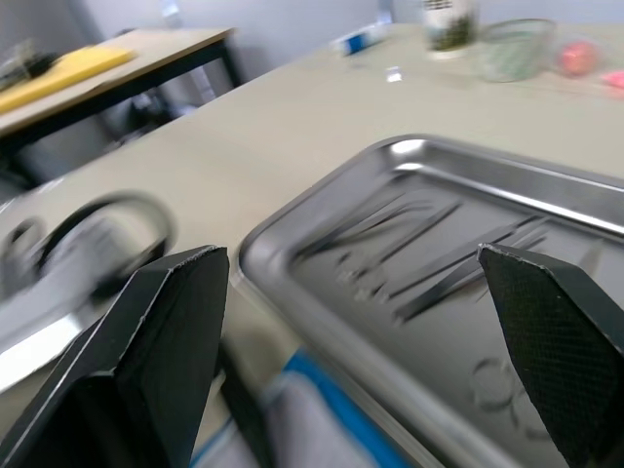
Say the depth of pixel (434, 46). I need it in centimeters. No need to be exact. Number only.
56
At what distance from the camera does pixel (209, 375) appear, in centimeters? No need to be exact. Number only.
8
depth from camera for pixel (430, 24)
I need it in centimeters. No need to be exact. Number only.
54
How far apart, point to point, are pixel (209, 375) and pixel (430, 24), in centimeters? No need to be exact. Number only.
59
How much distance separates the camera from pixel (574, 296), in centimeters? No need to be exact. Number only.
7
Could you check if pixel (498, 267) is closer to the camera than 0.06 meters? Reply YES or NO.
NO
